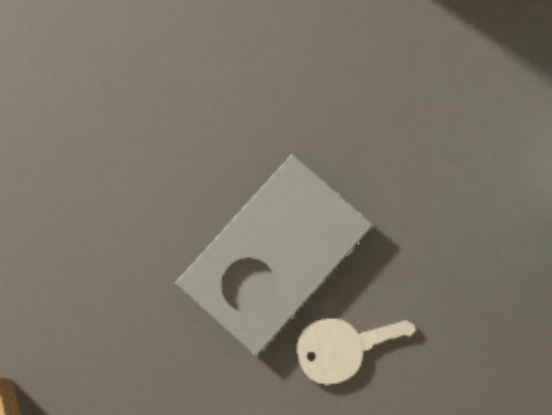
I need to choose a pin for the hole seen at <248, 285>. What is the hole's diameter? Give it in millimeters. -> 23
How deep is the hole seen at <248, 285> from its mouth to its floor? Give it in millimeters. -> 5
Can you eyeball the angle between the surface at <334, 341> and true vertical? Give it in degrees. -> 90
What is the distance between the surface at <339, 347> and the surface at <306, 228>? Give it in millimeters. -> 52
